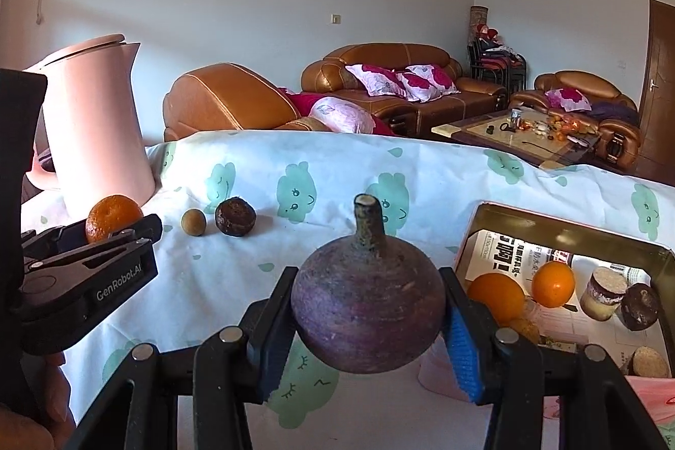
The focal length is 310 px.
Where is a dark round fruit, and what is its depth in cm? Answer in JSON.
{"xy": [234, 213], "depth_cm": 27.1}
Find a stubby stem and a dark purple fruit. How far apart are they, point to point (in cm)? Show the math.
Stubby stem: at (369, 232), depth ≈ 9.0 cm
Dark purple fruit: at (367, 294), depth ≈ 8.4 cm
Difference across the image ≈ 1.7 cm
Depth difference = 9.0 - 8.4 = 0.6 cm
Total distance = √(difference across the image² + depth difference²) = √(1.7² + 0.6²) = 1.8 cm
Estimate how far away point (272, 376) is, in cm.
7.0
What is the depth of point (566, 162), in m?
1.328
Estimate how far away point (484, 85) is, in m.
3.280
